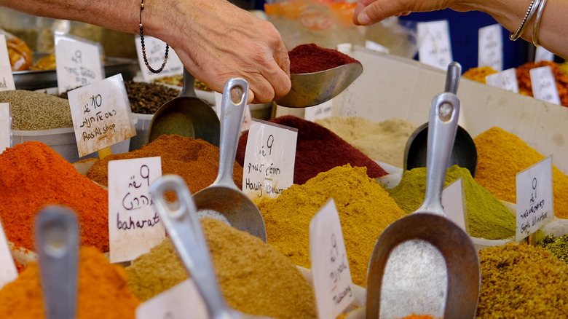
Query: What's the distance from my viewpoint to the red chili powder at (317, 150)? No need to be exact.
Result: around 99 cm
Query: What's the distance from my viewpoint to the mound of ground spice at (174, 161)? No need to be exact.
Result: around 87 cm
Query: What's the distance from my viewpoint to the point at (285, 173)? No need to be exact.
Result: around 88 cm
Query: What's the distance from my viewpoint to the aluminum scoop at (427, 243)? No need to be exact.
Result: around 71 cm
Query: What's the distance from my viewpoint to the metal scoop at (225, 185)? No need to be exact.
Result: around 75 cm
